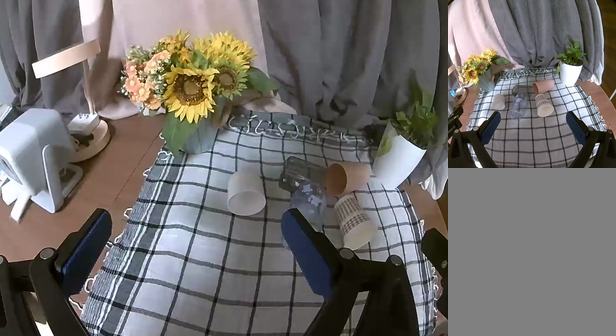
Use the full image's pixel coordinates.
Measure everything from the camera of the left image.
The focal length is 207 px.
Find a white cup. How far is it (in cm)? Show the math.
Pixel: (246, 193)
Opposite edges: (227, 192), (263, 192)
Size in the image = 263 - 227 = 36 px
Real size: about 6.2 cm
Distance from the camera = focal length * real size / size in the image = 207 * 6.2 / 36 = 35.7 cm
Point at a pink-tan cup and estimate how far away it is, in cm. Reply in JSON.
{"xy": [348, 177], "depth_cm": 33.3}
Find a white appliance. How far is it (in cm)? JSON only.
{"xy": [31, 158], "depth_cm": 28.2}
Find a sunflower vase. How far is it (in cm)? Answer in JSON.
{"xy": [195, 111], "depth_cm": 33.4}
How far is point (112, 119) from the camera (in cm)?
64.9
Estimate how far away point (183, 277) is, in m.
0.274
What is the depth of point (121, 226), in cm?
34.8
